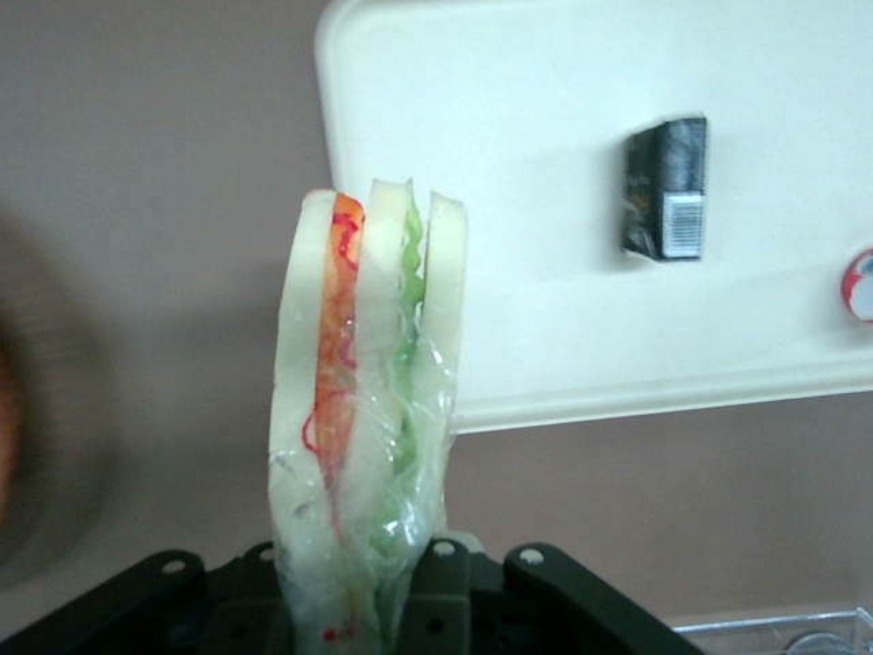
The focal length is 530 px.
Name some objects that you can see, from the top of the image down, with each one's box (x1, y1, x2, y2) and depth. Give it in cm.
white tray: [316, 0, 873, 431]; 31.4 cm
black small box: [622, 117, 708, 261]; 26.3 cm

